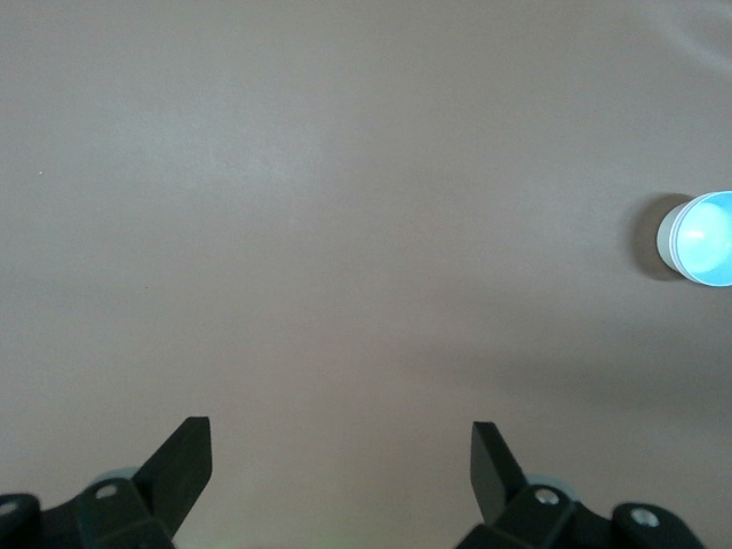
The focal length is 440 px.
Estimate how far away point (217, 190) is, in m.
0.606
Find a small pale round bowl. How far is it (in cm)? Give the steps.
Pixel: (694, 233)
Edge pixels: (694, 199), (694, 280)
Size in the image = 280 − 199 = 81 px
Physical size ≈ 10.6 cm
Distance = focal length × physical size ÷ size in the image = 440 × 10.6 ÷ 81 = 57.6 cm
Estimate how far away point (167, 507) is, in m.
0.121
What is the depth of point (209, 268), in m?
0.619
